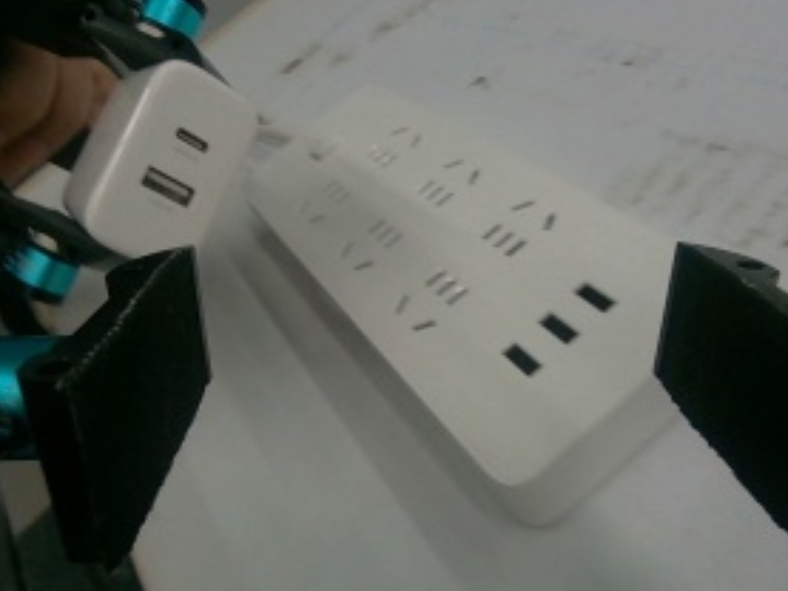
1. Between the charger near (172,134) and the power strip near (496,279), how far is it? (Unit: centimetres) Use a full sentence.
The charger near (172,134) lies at a distance from the power strip near (496,279) of about 10.5 centimetres.
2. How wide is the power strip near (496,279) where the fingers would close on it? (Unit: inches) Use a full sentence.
From the image, the width of the power strip near (496,279) is estimated at 3.3 inches.
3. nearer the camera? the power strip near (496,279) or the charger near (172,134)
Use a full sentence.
Of the charger near (172,134) and the power strip near (496,279), the one nearer the lens is the charger.
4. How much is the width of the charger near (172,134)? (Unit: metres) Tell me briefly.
The width of the charger near (172,134) is 0.036 metres.
